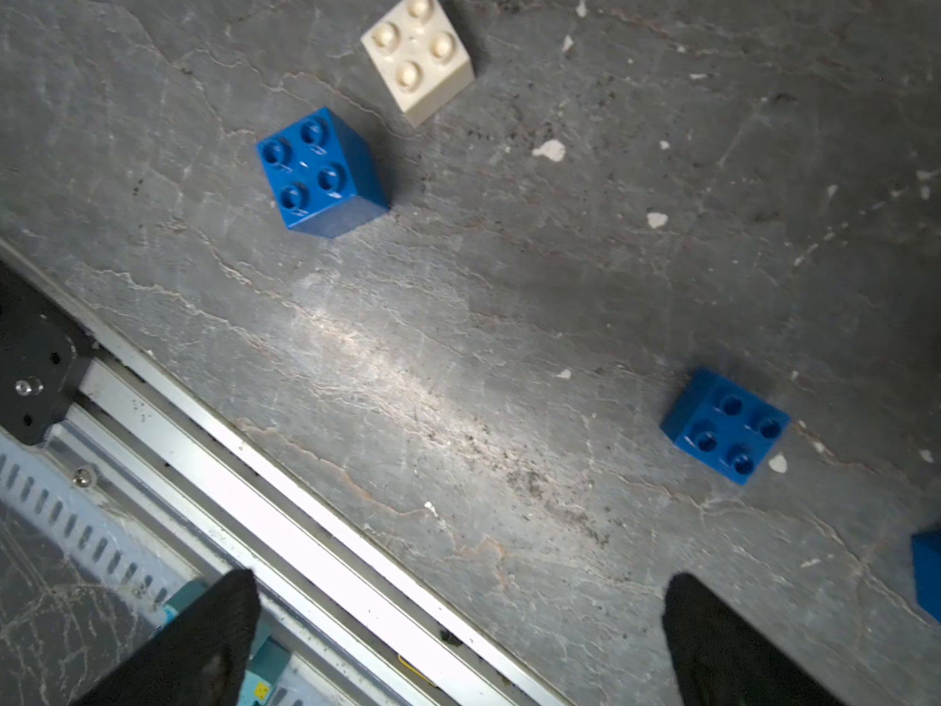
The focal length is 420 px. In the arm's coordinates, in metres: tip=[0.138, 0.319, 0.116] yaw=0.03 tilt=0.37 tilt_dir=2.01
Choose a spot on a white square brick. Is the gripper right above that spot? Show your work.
White square brick: pixel (414, 47)
Going straight down, the gripper lands at: (502, 437)
Offset right in the image ≈ -0.036 m
Offset up in the image ≈ 0.149 m
Image right, in the arm's axes = (cos(yaw), sin(yaw)) = (cos(0.03), sin(0.03)) = (1.000, 0.030)
Image up, in the arm's axes = (-sin(yaw), cos(yaw)) = (-0.030, 1.000)
Move = offset right × image right + offset up × image up = -0.036 × (1.000, 0.030) + 0.149 × (-0.030, 1.000) = (-0.040, 0.148) m
Goal = tip + move = (0.138, 0.319) + (-0.040, 0.148) = (0.098, 0.467) m
Length of the move = √((-0.040)² + 0.148²) = 0.153 m
Lined up (within 0.02 m)? 0.153 ≥ 0.02, so no
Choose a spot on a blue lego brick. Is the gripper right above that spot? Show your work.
Blue lego brick: pixel (327, 190)
Going straight down, the gripper lands at: (502, 437)
Offset right in the image ≈ -0.061 m
Offset up in the image ≈ 0.096 m
Image right, in the arm's axes = (cos(yaw), sin(yaw)) = (cos(0.03), sin(0.03)) = (1.000, 0.030)
Image up, in the arm's axes = (-sin(yaw), cos(yaw)) = (-0.030, 1.000)
Move = offset right × image right + offset up × image up = -0.061 × (1.000, 0.030) + 0.096 × (-0.030, 1.000) = (-0.064, 0.094) m
Goal = tip + move = (0.138, 0.319) + (-0.064, 0.094) = (0.074, 0.413) m
Length of the move = √((-0.064)² + 0.094²) = 0.114 m
Lined up (within 0.02 m)? 0.114 ≥ 0.02, so no
